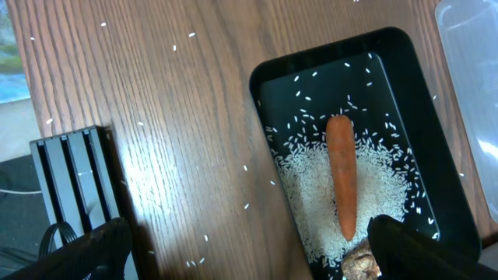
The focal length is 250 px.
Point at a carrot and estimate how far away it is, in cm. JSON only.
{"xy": [341, 175], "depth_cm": 26.0}
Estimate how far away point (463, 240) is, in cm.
27.6
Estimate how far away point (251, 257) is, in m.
0.27
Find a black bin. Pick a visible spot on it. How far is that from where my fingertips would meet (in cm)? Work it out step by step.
Where the fingertips would meet: at (247, 230), depth ≈ 9.5 cm
Black bin: at (271, 85), depth ≈ 28.0 cm
Ahead = object depth − fingertip depth = 28.0 − 9.5 = 18.5 cm
Right of the fingertips ≈ 2.5 cm
Down from the fingertips ≈ -9.4 cm
Straight-line distance = √(ahead² + right² + down²) = √(18.5² + 2.5² + (-9.4)²) = 20.9 cm
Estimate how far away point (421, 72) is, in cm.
26.1
